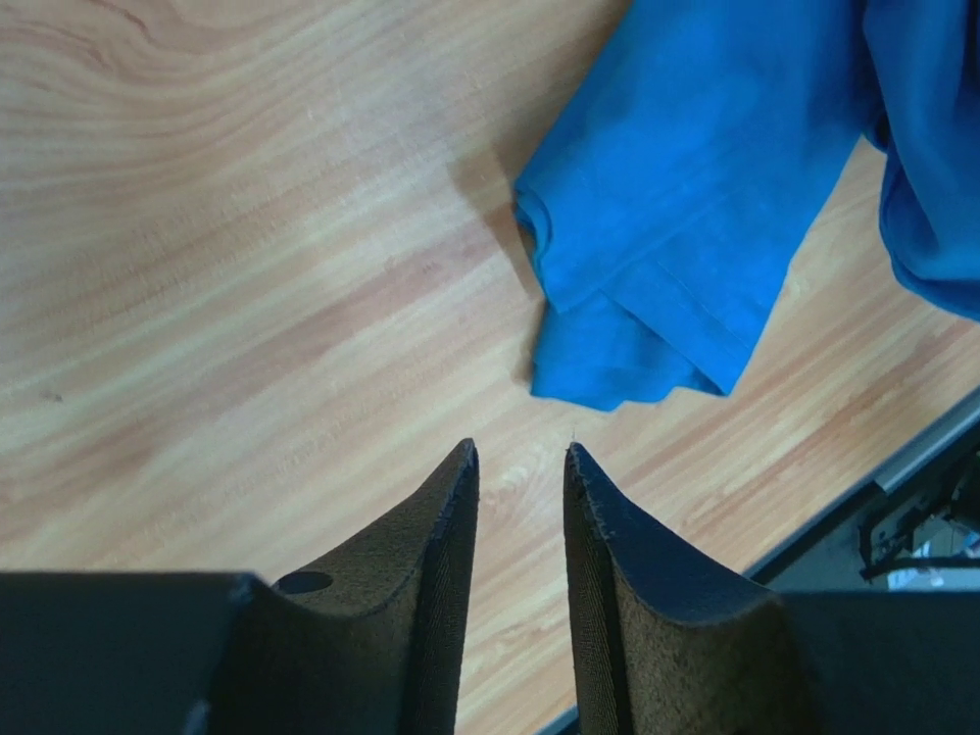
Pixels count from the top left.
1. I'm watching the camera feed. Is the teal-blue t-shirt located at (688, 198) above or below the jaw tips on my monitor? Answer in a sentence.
In the camera image, the teal-blue t-shirt located at (688, 198) is above the jaw tips.
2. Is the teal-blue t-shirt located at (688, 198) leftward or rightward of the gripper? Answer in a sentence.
For alignment with the teal-blue t-shirt located at (688, 198), the direction of travel is right.
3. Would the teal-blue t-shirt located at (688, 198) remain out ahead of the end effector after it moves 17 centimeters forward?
no
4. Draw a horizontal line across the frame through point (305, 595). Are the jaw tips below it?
No.
